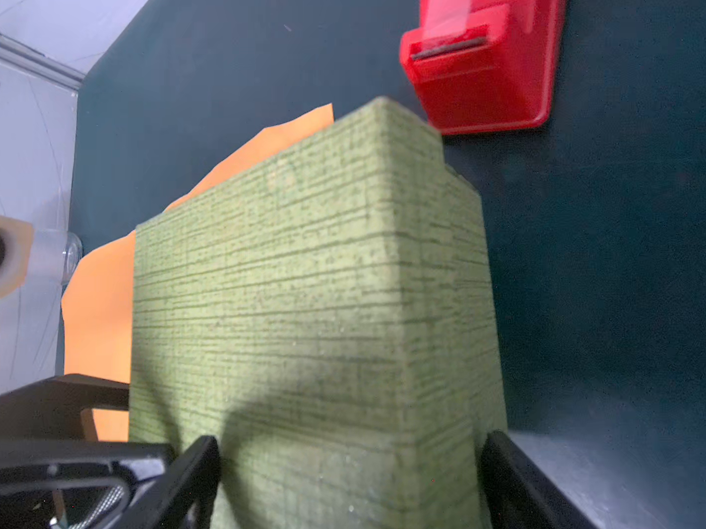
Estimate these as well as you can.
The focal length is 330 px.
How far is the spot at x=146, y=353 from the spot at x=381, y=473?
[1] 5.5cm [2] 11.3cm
2

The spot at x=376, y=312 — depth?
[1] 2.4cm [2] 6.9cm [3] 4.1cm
2

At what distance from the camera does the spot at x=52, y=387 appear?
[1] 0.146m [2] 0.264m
1

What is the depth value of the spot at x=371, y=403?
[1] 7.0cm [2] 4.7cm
1

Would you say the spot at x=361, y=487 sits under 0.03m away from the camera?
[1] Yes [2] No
2

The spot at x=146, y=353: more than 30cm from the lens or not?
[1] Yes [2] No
2

